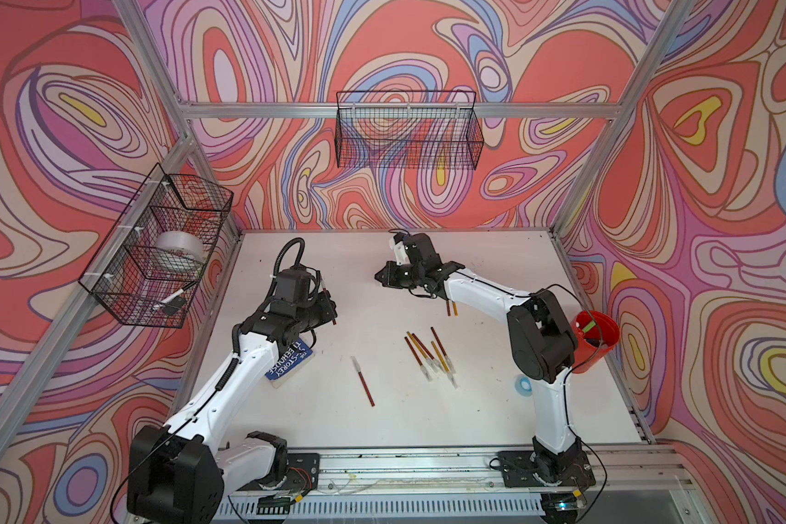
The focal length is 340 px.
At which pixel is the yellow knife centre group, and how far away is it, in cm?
(408, 333), 96.7 cm
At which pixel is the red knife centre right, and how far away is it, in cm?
(450, 363), 90.6 cm
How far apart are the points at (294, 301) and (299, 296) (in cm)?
1.7
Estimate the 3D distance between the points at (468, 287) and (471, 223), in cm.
65.2
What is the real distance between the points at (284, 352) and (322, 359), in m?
0.351
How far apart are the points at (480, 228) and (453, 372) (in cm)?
59.3
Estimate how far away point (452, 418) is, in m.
0.823
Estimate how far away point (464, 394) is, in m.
0.861
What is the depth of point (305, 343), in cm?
93.6
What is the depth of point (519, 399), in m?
0.857
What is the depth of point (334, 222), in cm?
123.6
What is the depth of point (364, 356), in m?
0.923
